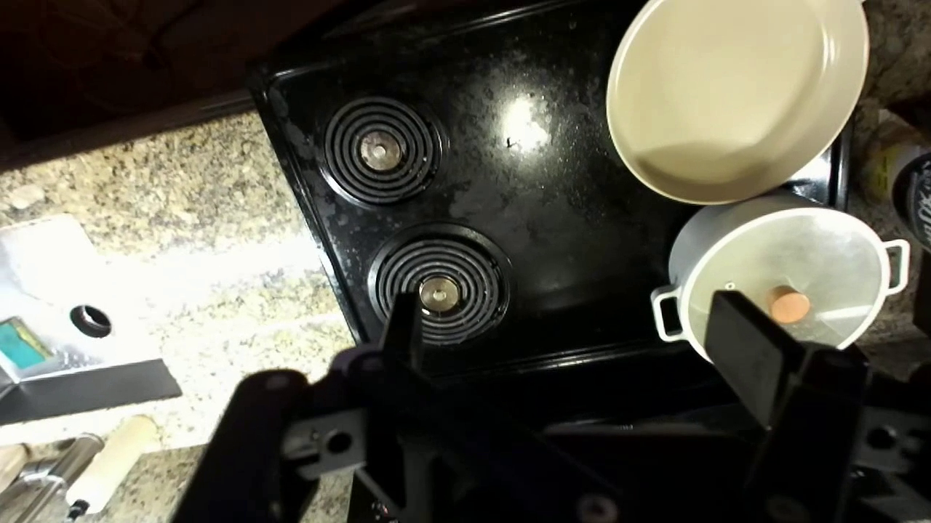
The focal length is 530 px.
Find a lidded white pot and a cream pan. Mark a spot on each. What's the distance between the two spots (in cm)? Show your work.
Lidded white pot: at (770, 254), depth ≈ 66.5 cm
Cream pan: at (734, 88), depth ≈ 66.1 cm
Offset in the image plane ≈ 21.1 cm
Depth offset = 66.5 - 66.1 = 0.4 cm
Distance = √(offset in the image plane² + depth offset²) = √(21.1² + 0.4²) = 21.1 cm
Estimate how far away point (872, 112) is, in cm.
72.1
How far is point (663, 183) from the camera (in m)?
0.68
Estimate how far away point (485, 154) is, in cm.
72.3
